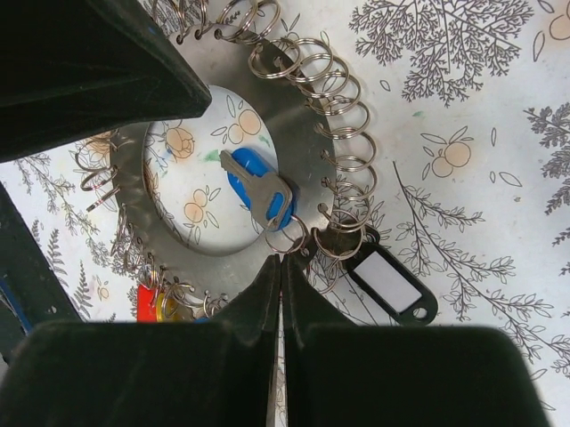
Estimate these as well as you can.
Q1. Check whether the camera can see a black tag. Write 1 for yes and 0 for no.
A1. 1

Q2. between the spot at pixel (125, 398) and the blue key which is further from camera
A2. The blue key

